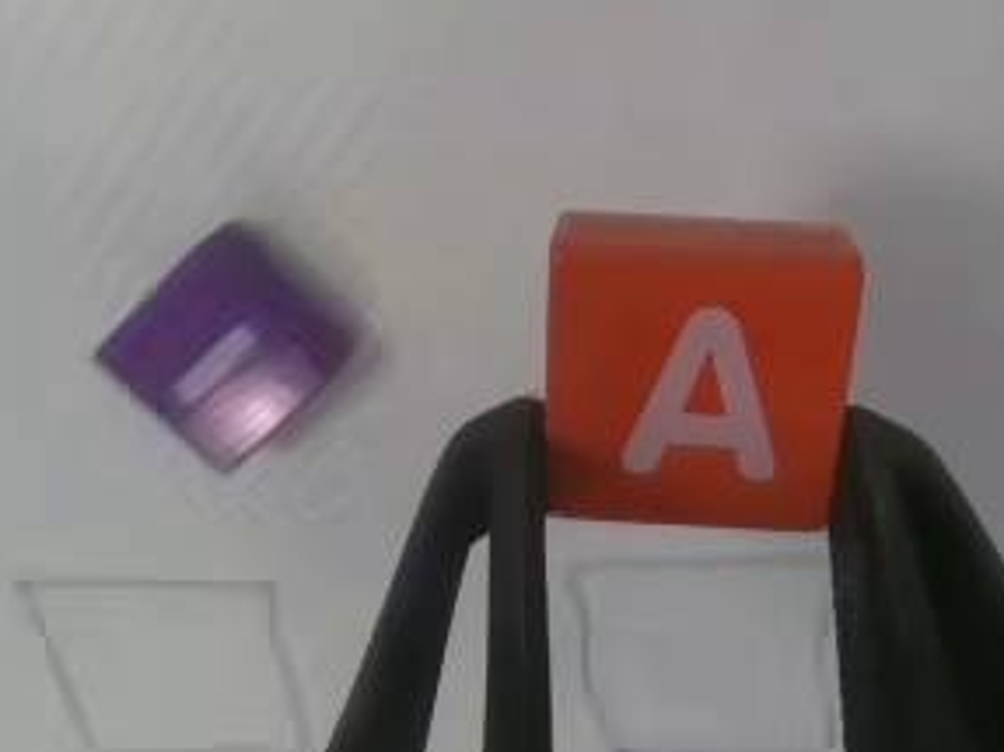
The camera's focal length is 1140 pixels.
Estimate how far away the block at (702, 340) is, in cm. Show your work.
Physical size ≈ 3.2 cm
Opposite edges: (693, 522), (709, 218)
Apparent size = √((709 - 693)² + (522 - 218)²) = 304 px
Distance from the camera = focal length × physical size / apparent size = 1140 × 3.2 / 304 = 12.0 cm
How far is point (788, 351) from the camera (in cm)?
11.3
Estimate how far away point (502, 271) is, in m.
0.194
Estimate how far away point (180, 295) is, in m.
0.182
